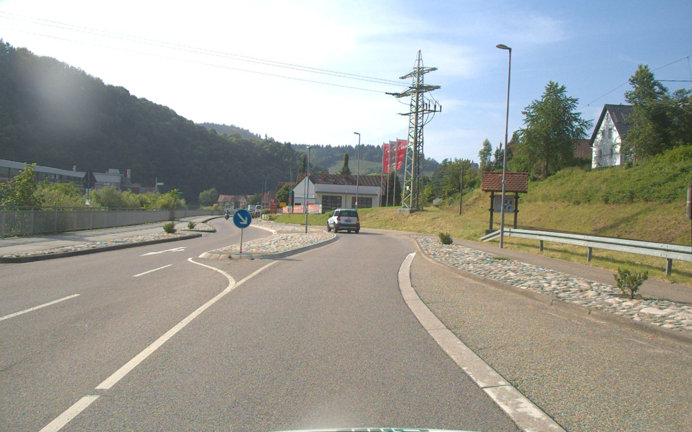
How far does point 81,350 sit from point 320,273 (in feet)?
27.1

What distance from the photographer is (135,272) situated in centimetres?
1408

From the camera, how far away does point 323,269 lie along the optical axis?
1487 centimetres

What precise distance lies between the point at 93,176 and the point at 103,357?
28.7 m

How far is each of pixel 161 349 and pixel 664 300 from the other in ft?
26.4

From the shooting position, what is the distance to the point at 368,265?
16324mm

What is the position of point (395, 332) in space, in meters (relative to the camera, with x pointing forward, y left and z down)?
(7.36, -0.56, 1.45)

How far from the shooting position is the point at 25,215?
23938 millimetres

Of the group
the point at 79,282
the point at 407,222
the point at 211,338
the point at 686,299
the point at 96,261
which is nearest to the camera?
the point at 211,338

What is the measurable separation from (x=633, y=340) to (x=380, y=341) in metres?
3.11

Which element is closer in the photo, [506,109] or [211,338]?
[211,338]

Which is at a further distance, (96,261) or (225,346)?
(96,261)

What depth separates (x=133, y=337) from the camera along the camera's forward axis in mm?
6854

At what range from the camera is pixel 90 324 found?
775 centimetres

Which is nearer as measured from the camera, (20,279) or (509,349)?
(509,349)

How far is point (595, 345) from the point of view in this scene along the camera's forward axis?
6.75 metres

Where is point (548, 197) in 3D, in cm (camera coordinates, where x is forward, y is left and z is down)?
(6637, -2243, -166)

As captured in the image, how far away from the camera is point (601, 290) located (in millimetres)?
10716

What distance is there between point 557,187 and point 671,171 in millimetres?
21480

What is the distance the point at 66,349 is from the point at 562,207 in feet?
195

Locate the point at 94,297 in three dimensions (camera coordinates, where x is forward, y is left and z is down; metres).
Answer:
(10.00, 4.42, 1.40)

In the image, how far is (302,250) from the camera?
21.3 metres

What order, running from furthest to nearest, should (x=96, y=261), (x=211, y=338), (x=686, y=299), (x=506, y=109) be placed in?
(x=506, y=109) > (x=96, y=261) > (x=686, y=299) > (x=211, y=338)
